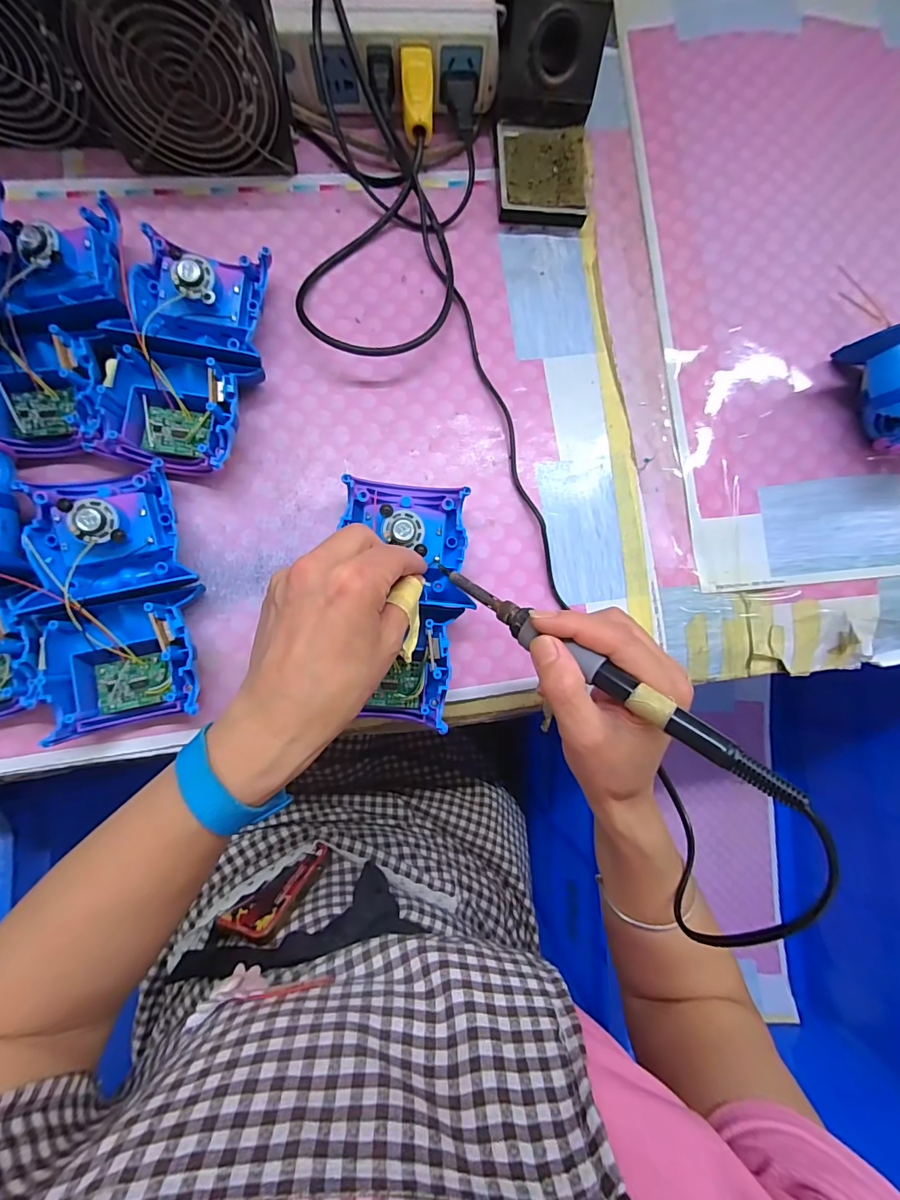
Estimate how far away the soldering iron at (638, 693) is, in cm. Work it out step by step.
Opposite edges: (453, 583), (809, 803)
Physical size parallel to the image plane ≈ 21.5 cm
Size in pixels = √((809 − 453)² + (803 − 583)²) = 418 px
Focal length ≈ 470 px
Depth = focal length × physical size / size in pixels = 470 × 21.5 / 418 = 24.2 cm
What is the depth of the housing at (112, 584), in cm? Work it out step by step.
Opposite edges: (110, 480), (110, 726)
Physical size parallel to the image plane ≈ 15.2 cm
Size in pixels = 726 − 480 = 246 px
Depth = focal length × physical size / size in pixels = 470 × 15.2 / 246 = 29.0 cm
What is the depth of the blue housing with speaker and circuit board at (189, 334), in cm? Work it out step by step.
Opposite edges: (169, 240), (170, 474)
Physical size parallel to the image plane ≈ 15.8 cm
Size in pixels = √((170 − 169)² + (474 − 240)²) = 234 px
Depth = focal length × physical size / size in pixels = 470 × 15.8 / 234 = 31.7 cm
